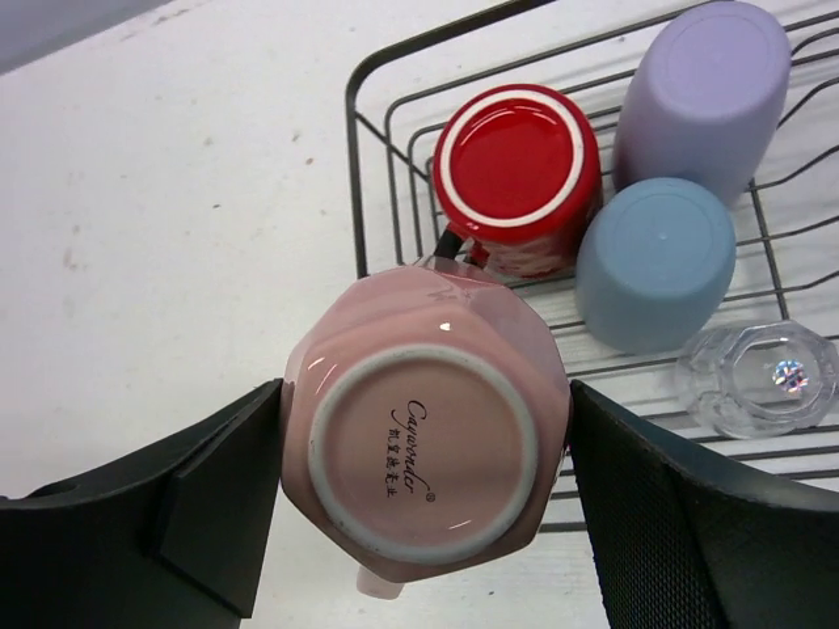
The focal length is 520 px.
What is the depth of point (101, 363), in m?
0.455
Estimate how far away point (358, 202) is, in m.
0.271
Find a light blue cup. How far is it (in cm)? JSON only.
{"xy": [656, 256], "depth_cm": 20.4}
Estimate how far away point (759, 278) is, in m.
0.304
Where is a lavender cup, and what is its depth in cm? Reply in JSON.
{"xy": [707, 85], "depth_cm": 20.6}
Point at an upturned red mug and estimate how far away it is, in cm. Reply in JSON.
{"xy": [514, 157], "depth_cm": 24.9}
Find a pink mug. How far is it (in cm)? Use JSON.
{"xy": [426, 447], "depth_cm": 10.6}
